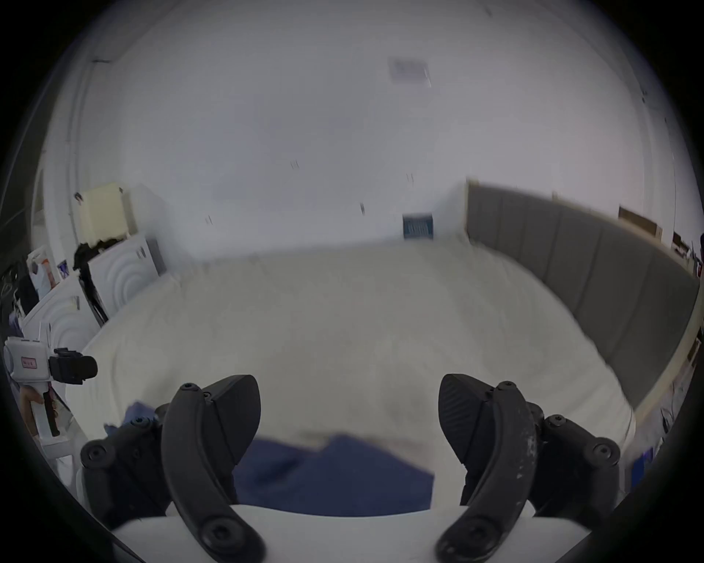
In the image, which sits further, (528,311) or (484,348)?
(528,311)

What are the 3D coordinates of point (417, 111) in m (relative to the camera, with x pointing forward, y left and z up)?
(0.823, -0.343, 0.904)

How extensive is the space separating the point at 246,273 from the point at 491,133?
1.554 meters

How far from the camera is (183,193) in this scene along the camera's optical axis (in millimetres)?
1001

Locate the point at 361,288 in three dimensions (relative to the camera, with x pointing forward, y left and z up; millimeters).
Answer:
(666, -30, -21)

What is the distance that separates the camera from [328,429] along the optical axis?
28.7cm

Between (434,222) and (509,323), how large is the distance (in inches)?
32.53

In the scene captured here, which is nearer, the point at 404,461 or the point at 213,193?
the point at 404,461

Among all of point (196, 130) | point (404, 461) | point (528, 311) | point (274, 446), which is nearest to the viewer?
point (404, 461)

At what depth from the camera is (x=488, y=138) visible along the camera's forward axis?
2.788ft

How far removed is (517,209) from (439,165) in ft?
1.843

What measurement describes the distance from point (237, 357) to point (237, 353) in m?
0.016

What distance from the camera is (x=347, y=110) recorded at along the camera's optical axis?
835 millimetres

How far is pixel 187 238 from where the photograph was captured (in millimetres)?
1149

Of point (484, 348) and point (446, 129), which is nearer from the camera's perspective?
point (484, 348)

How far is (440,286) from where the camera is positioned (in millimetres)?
617

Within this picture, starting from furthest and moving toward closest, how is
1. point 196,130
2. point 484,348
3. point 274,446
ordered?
point 196,130 → point 484,348 → point 274,446

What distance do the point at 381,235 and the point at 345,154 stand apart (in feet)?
1.606

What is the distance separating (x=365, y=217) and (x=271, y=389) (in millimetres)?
969

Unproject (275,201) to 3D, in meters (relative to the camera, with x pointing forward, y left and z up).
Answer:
(1.062, 0.433, 0.453)

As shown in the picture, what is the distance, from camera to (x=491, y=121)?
796mm

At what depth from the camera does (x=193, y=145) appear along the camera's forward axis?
0.857 m

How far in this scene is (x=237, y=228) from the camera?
1.128 metres
